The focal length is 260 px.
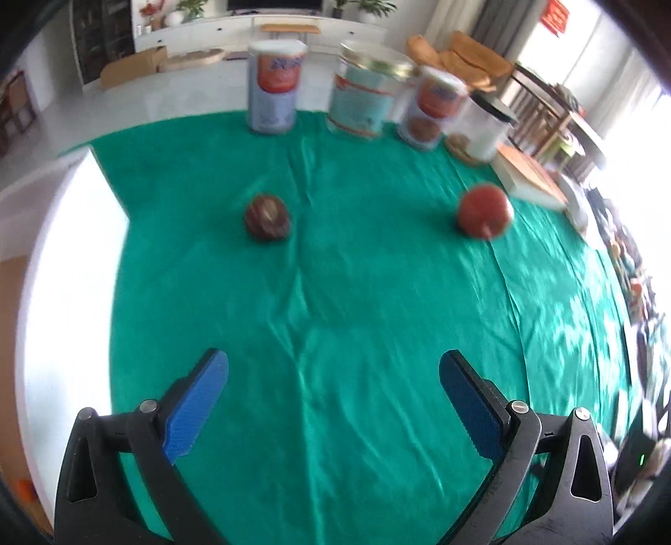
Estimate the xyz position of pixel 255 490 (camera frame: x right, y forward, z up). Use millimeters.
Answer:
(-56, 136, -154)

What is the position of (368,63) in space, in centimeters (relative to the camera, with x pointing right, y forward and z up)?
(4.2, 21.8, 24.4)

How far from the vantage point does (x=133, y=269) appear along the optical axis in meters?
0.186

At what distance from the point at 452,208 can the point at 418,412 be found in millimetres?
240

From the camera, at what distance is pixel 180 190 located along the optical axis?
231 mm

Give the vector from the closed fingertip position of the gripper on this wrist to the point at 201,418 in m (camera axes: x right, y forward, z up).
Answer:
(-0.050, -0.051, -0.019)

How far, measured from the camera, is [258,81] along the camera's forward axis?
219 mm

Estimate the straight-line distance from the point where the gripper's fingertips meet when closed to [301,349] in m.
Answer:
0.066

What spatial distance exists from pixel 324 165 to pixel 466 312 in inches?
8.73

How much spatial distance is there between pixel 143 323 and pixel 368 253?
20.9cm

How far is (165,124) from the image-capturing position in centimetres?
27.5

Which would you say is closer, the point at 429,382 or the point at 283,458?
the point at 283,458

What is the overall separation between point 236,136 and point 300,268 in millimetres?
205

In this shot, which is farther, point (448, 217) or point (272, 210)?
point (448, 217)

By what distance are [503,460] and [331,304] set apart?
17.5cm

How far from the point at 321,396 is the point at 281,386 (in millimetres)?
30

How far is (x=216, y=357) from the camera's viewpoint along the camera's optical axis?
10.1 centimetres

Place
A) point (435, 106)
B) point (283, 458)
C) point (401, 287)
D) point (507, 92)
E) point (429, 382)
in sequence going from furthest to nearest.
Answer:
point (507, 92)
point (435, 106)
point (401, 287)
point (429, 382)
point (283, 458)

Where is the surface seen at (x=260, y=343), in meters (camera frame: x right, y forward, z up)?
(-0.054, 0.186, -0.049)

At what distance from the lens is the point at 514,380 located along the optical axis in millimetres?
210

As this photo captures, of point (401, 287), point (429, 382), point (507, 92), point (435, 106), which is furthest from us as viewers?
point (507, 92)

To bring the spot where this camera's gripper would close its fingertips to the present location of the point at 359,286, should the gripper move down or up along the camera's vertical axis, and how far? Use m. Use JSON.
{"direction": "up", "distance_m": 0.028}

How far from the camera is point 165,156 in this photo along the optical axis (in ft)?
0.813

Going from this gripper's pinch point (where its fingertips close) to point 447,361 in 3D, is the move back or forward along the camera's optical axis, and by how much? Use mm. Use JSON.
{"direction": "back", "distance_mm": 28}

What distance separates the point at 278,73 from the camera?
0.212 meters

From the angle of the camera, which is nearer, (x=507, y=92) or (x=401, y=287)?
(x=401, y=287)

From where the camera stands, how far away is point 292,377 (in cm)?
18.0
